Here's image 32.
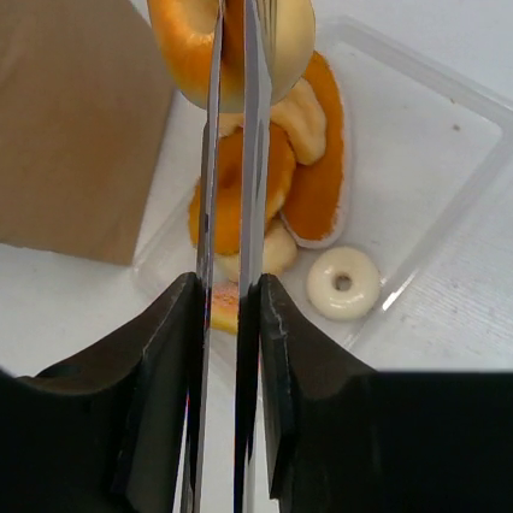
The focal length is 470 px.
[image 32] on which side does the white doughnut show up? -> Right
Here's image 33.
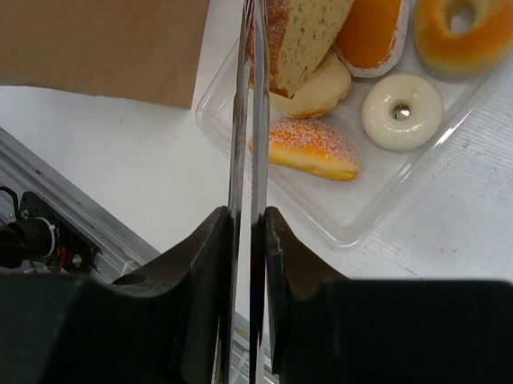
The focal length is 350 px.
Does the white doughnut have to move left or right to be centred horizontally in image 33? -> Left
